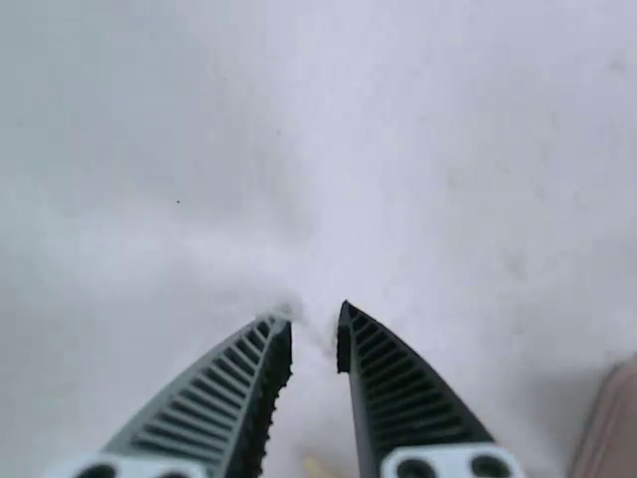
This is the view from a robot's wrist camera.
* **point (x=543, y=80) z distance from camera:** 15.0cm.
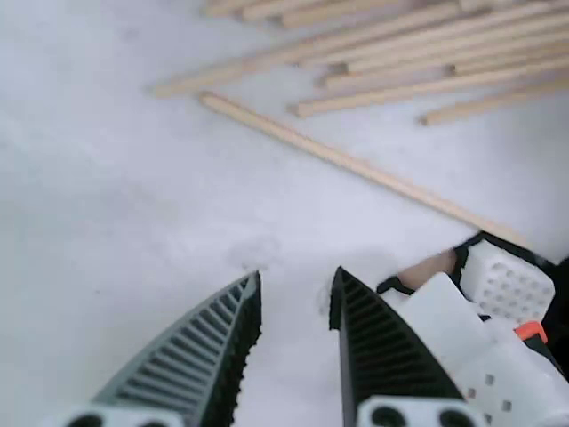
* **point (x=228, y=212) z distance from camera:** 21.5cm.
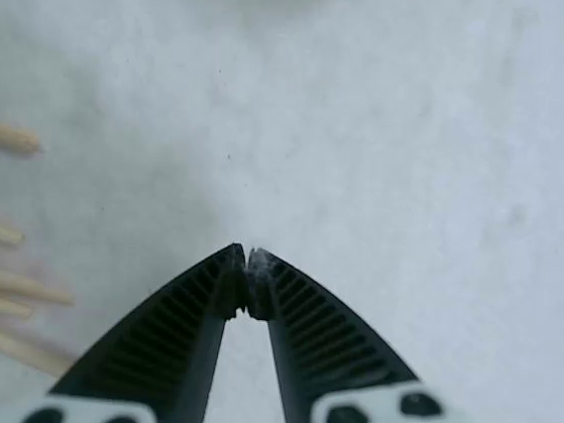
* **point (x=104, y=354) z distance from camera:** 9.1cm.
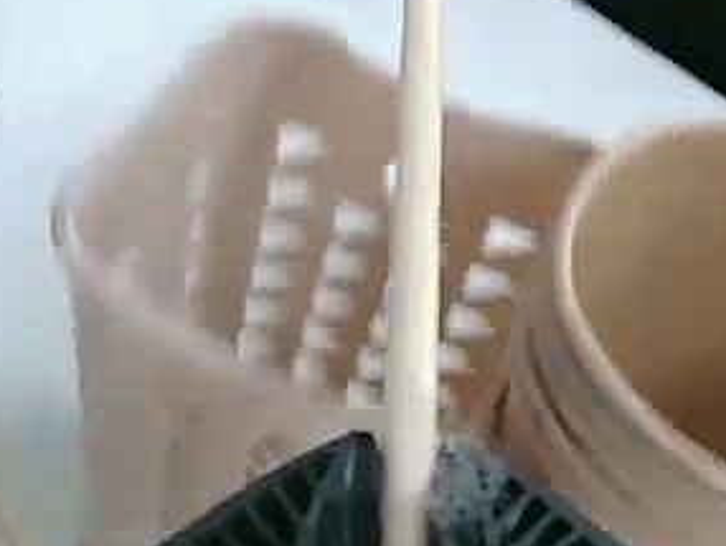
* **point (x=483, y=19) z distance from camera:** 51.9cm.
